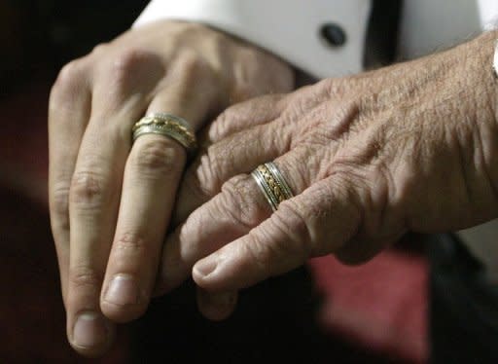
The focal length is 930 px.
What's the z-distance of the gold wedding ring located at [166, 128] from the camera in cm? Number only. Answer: 34.4
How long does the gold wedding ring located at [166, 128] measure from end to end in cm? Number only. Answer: 2.2
